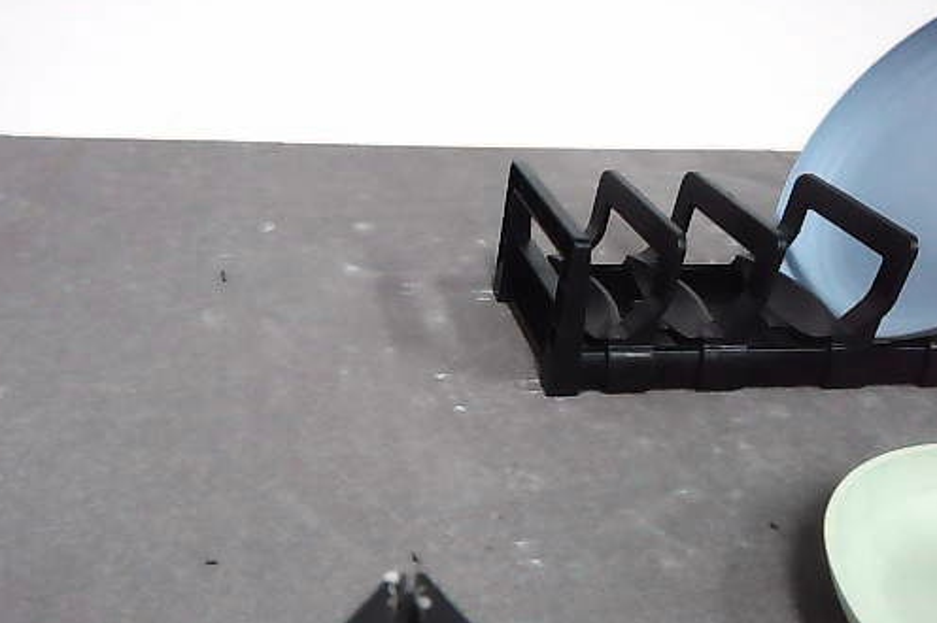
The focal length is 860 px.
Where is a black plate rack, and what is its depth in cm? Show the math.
Pixel: (654, 319)
Opposite edges: (495, 278), (905, 278)
Size in the image = 905 - 495 = 410 px
Actual size ≈ 20.6 cm
Distance from the camera = focal length * actual size / size in the image = 860 * 20.6 / 410 = 43.2 cm
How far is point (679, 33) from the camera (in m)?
0.738
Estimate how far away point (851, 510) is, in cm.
32.2
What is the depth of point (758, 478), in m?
0.371
